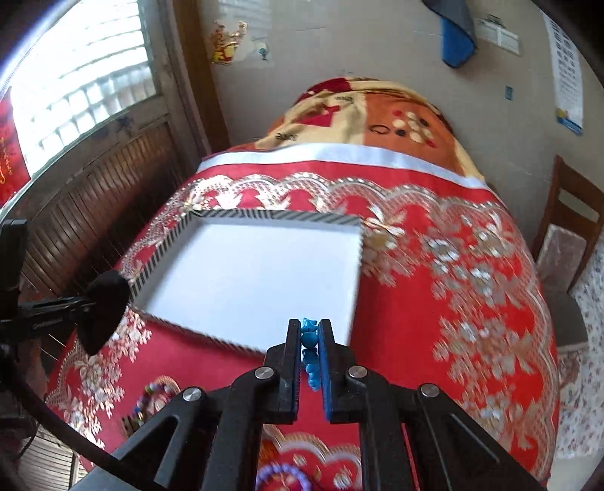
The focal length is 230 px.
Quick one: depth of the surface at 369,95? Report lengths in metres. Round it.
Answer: about 0.52 m
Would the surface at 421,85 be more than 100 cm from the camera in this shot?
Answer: no
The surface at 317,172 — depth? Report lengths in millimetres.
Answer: about 433 mm
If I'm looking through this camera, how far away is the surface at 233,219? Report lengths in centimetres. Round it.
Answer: about 41 cm
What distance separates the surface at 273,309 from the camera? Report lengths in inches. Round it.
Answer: about 11 in
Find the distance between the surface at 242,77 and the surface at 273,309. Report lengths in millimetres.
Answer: about 808 mm
